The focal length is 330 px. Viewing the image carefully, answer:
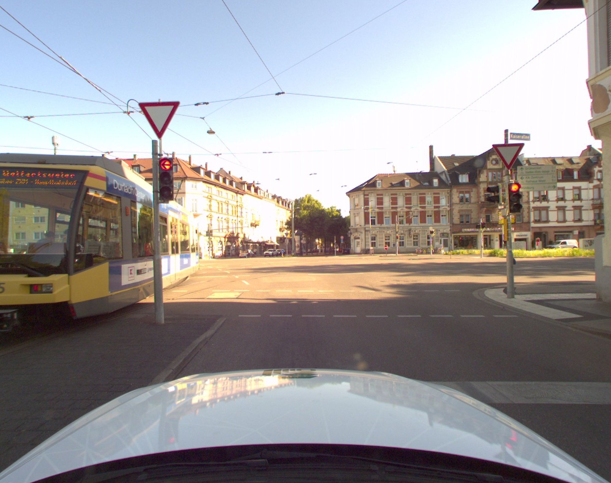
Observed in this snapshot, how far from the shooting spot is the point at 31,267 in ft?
15.2

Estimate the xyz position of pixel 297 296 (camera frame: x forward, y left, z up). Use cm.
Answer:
(937, 27, -157)

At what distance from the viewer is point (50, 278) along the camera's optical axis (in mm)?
4628

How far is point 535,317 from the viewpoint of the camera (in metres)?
7.08

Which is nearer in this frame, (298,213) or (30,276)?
(30,276)

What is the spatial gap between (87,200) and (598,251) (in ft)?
43.4

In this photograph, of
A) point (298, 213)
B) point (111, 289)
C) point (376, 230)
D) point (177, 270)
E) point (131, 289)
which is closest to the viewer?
point (111, 289)

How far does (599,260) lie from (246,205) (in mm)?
73178

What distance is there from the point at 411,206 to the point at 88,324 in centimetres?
5813

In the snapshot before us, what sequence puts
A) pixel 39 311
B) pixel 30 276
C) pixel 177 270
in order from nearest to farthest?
pixel 30 276 → pixel 39 311 → pixel 177 270

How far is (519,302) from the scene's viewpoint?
8.55m

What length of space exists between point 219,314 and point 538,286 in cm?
1020

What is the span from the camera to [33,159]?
5329 millimetres

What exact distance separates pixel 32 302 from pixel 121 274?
6.32 feet

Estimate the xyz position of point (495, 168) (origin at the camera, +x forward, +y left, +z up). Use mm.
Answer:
(58865, -32560, 12458)

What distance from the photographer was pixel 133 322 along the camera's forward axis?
6.11m

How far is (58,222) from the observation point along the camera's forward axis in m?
4.89

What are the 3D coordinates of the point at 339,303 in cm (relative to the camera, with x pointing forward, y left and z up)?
(839, -84, -157)

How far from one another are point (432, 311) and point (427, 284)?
201 inches

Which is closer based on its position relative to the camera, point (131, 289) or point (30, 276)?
point (30, 276)

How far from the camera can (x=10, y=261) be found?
4.54 meters

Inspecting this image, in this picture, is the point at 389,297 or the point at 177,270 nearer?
the point at 389,297

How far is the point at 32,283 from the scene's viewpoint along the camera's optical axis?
4443 millimetres
